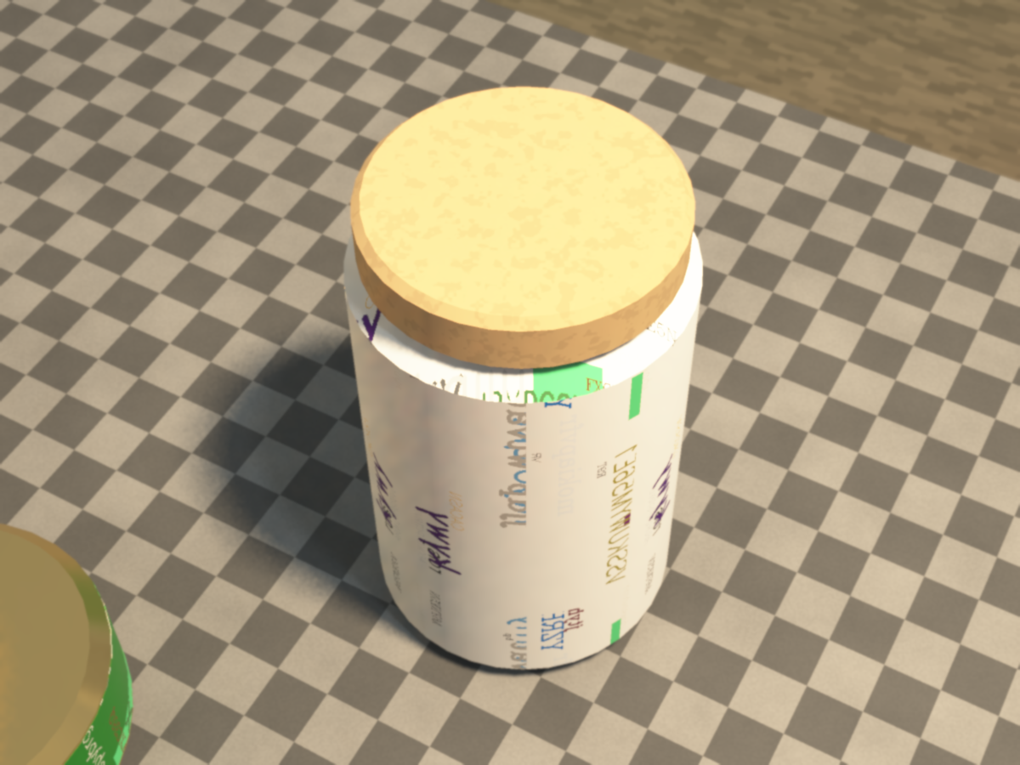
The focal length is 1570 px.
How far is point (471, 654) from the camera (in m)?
0.390
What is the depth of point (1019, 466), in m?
0.437
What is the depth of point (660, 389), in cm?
32.6
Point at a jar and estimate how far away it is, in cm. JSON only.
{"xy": [523, 367], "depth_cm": 30.5}
